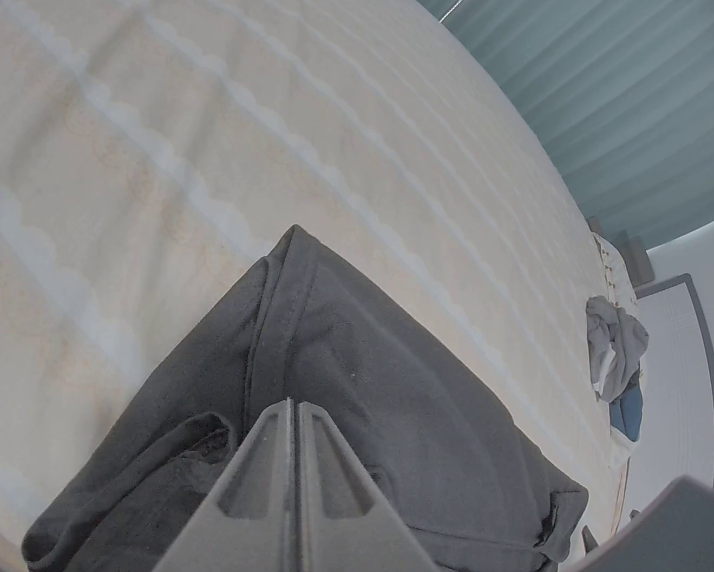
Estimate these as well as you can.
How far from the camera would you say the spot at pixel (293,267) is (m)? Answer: Around 0.132m.
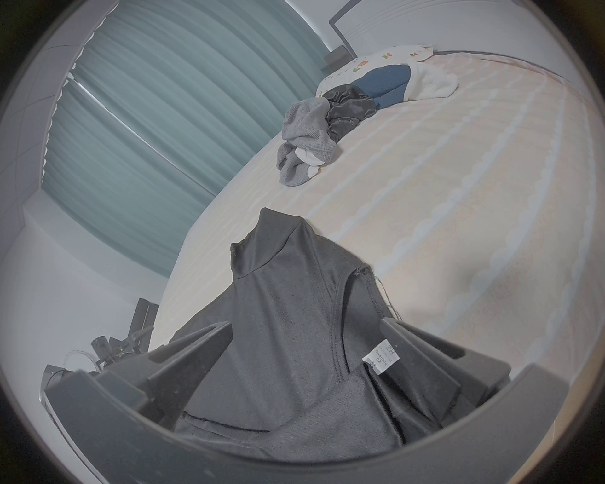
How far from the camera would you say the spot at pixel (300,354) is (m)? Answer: Around 0.150m.
